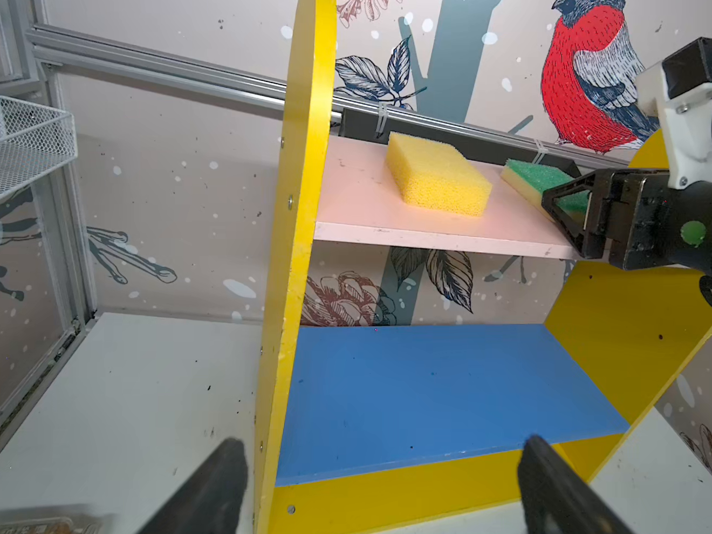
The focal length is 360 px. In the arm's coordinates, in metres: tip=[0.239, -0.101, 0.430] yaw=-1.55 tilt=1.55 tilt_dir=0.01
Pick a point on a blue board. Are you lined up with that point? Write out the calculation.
Blue board: pixel (401, 396)
Where the gripper would land if lowered straight down: below the image
Offset right in the image ≈ 0.100 m
Offset up in the image ≈ 0.269 m
Image right, in the arm's axes = (cos(yaw), sin(yaw)) = (cos(-1.55), sin(-1.55)) = (0.021, -1.000)
Image up, in the arm's axes = (-sin(yaw), cos(yaw)) = (1.000, 0.021)
Move = offset right * image right + offset up * image up = 0.100 * (0.021, -1.000) + 0.269 * (1.000, 0.021) = (0.271, -0.094) m
Goal = tip + move = (0.239, -0.101) + (0.271, -0.094) = (0.510, -0.195) m
Length of the move = sqrt(0.271^2 + (-0.094)^2) = 0.287 m
Lined up (within 0.02 m)? 0.287 >= 0.02, so no
